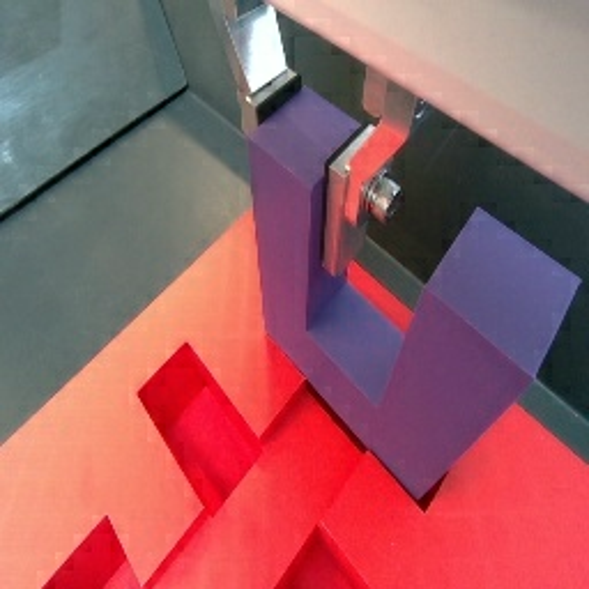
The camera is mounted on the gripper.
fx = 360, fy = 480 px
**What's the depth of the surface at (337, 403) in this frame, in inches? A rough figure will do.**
Close to 7in.

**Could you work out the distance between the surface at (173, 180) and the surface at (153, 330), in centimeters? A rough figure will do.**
Straight line: 17cm.

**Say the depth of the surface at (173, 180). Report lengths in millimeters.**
The depth is 346mm.

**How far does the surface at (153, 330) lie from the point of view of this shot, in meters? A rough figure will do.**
Maybe 0.21m.

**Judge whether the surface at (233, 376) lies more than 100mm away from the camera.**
yes

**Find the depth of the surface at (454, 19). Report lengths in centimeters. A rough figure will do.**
About 6cm from the camera.

